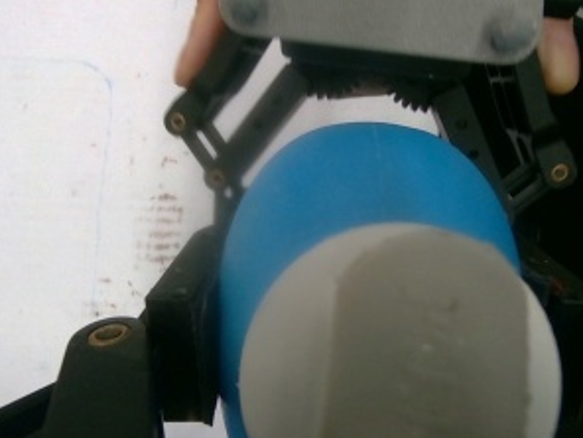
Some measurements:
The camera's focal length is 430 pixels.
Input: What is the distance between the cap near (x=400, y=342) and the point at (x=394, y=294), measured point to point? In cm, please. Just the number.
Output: 0.6
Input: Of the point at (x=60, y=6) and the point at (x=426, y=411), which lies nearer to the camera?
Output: point at (x=426, y=411)
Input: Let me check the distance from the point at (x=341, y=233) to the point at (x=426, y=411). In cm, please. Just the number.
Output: 2.5
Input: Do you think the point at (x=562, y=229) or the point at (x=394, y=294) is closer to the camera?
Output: point at (x=394, y=294)
